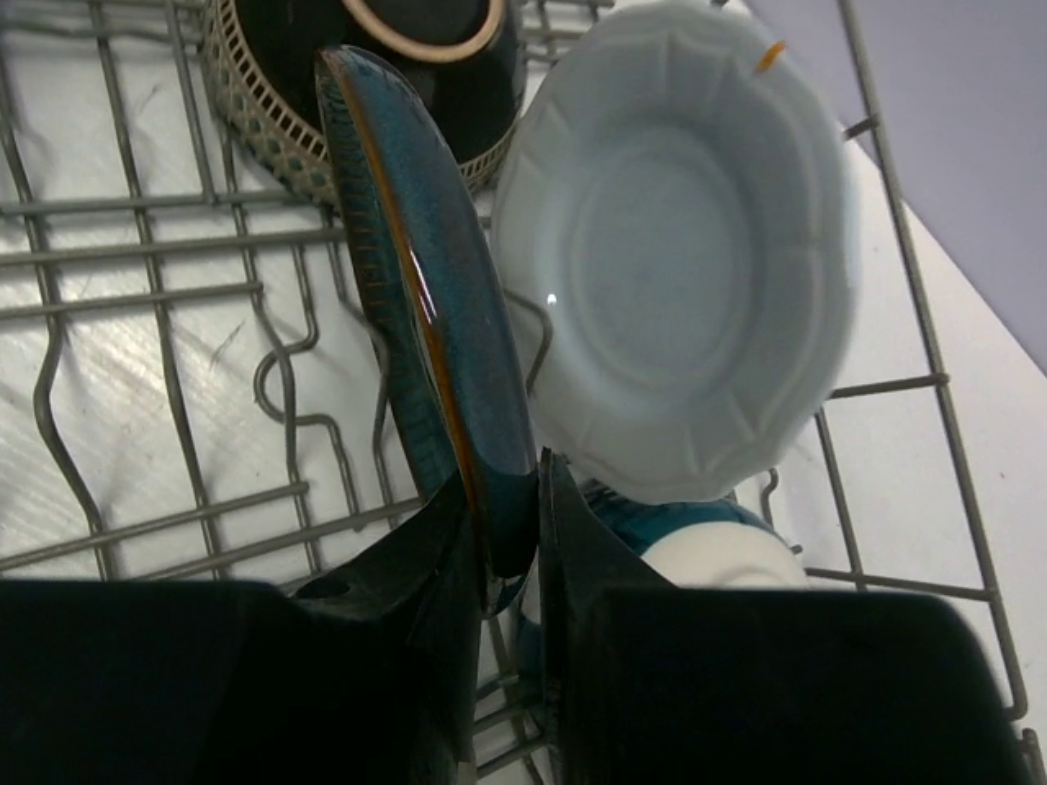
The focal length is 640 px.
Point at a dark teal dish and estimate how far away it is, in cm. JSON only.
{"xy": [427, 282], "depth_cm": 10.3}
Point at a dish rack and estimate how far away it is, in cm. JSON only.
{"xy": [103, 265], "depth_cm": 20.0}
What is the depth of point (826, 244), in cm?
14.5
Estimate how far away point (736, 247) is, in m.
0.18
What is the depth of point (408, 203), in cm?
10.5
